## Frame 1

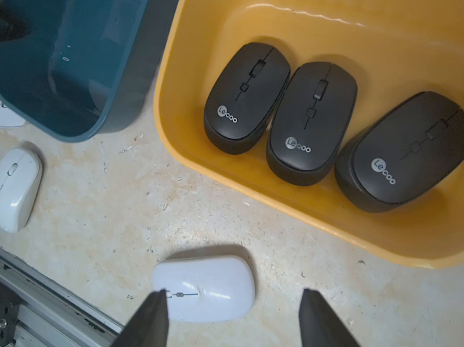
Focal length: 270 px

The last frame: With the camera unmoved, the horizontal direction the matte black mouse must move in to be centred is left.
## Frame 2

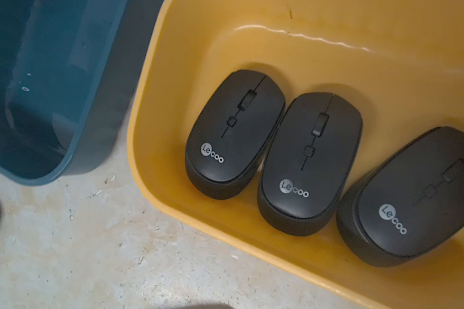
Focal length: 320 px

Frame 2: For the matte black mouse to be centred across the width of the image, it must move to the left.
